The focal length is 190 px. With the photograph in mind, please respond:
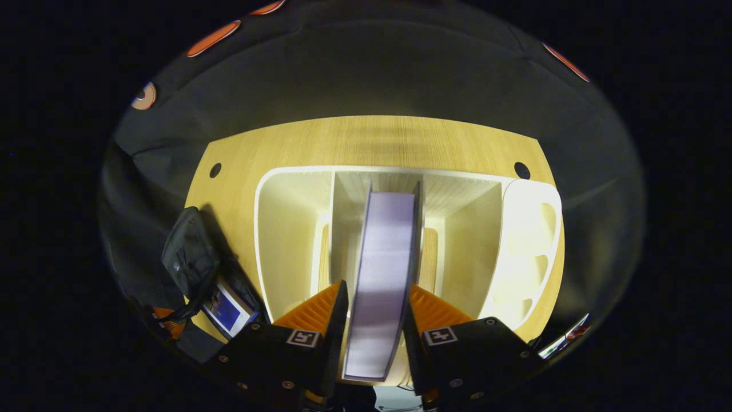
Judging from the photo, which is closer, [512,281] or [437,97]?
[512,281]

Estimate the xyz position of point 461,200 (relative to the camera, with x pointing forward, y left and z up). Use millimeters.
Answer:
(210, -118, 15)

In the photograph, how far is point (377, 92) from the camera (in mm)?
288

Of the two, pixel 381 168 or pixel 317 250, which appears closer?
pixel 381 168

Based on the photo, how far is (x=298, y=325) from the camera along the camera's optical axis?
7.7 cm

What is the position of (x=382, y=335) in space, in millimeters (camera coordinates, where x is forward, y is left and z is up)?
(108, -11, -105)

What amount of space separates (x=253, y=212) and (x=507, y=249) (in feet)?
1.530

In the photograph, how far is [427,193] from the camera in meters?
0.195

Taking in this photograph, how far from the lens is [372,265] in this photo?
0.133m

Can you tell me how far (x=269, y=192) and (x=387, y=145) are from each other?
284 mm

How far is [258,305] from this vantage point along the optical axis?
29.7 centimetres

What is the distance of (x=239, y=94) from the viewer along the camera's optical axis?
0.773 ft

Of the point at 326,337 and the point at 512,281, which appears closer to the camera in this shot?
the point at 326,337

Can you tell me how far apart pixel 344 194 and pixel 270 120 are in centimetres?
39.4

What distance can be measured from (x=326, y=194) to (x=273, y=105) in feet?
1.027

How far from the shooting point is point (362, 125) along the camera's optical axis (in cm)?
39.7

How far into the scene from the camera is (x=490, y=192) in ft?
0.549

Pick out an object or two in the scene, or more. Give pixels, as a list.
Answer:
- schoolbag (189, 257)
- blue-covered book (226, 309)
